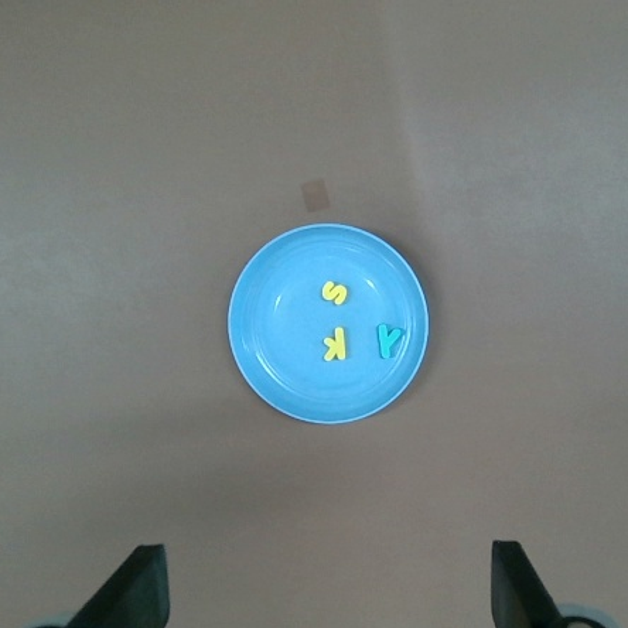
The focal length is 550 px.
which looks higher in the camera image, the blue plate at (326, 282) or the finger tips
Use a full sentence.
The blue plate at (326, 282) is higher in the camera image.
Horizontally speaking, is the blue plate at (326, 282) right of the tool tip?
No.
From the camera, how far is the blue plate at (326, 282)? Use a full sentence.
The camera is separated from the blue plate at (326, 282) by 55.5 cm.
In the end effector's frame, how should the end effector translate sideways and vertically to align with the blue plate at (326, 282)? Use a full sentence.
To line the gripper up with the blue plate at (326, 282) in its own frame, it should move 3.1 cm to the left and 9.2 cm up.
